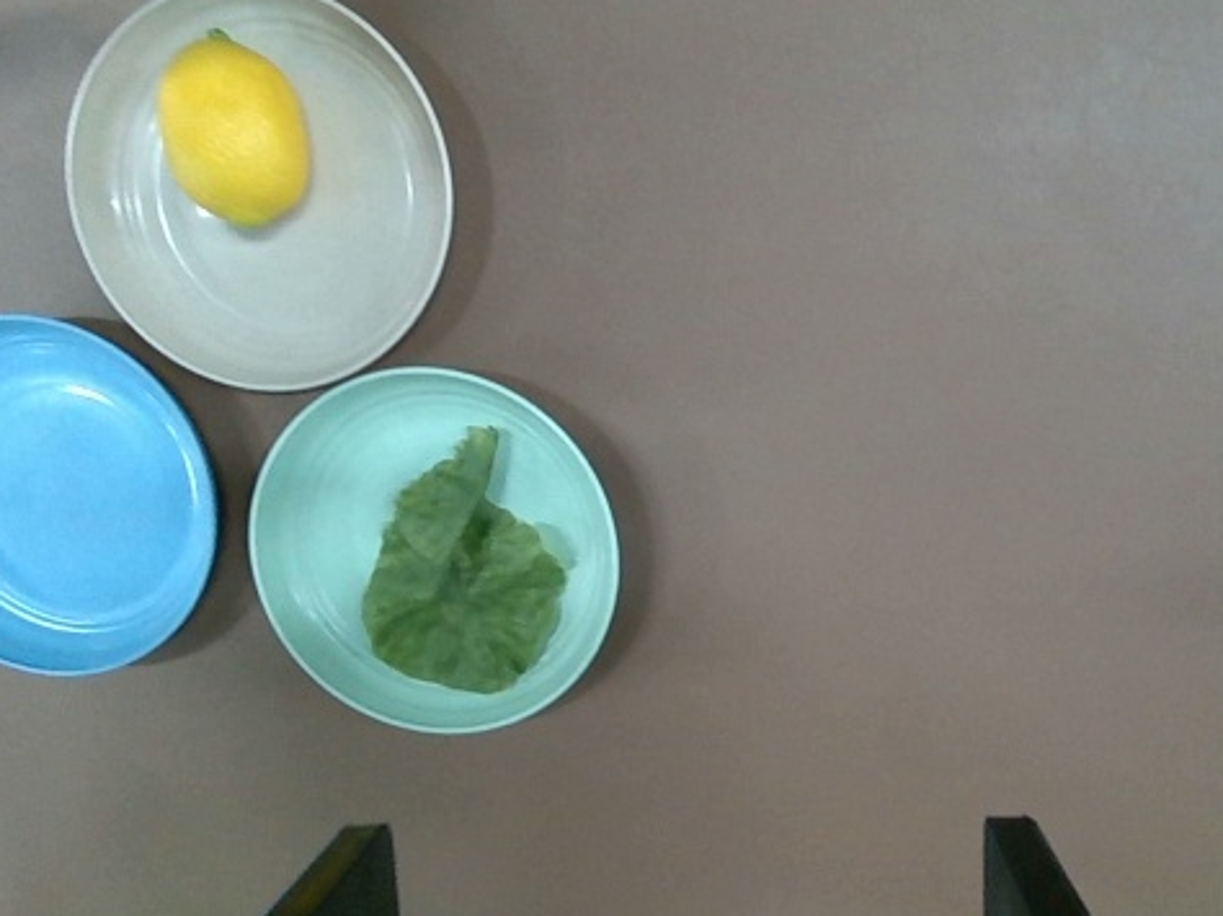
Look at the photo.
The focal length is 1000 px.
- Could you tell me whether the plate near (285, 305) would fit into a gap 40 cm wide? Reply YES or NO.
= YES.
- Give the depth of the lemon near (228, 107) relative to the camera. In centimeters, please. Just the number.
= 44.6
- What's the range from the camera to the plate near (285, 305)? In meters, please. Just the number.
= 0.516
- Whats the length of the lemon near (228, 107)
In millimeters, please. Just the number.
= 88
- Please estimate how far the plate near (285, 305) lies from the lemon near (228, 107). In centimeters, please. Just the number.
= 10.5
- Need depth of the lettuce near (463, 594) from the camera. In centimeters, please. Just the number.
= 53.1
